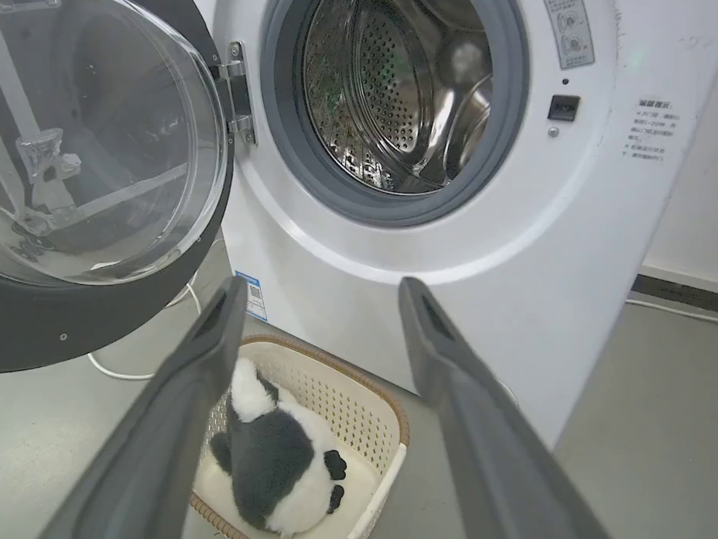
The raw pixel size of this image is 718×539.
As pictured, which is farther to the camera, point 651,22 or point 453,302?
point 453,302

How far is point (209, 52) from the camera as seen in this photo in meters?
0.482

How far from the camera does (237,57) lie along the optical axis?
1.681 feet

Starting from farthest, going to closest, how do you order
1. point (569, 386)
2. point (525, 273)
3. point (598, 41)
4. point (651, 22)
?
point (569, 386)
point (525, 273)
point (598, 41)
point (651, 22)

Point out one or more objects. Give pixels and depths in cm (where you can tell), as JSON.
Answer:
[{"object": "door", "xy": [29, 168]}, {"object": "hinge", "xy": [237, 92], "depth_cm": 53.3}, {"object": "steel drum", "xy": [407, 92], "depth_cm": 78.2}]

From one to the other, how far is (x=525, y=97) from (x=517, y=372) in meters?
0.327

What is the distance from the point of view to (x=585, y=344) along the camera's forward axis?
44.3cm

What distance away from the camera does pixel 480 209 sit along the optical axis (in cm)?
44.9

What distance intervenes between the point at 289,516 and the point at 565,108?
512 millimetres

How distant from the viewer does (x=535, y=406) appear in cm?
52.6

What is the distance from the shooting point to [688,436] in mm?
624

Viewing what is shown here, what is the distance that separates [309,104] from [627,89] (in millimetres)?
405

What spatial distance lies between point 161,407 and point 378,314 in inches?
20.83

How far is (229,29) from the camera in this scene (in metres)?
0.500

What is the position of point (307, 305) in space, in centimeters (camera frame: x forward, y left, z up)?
(68.2, 9.3, -6.4)

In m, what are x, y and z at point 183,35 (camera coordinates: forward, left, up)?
(0.450, 0.220, 0.296)

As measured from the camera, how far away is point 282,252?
2.108 feet
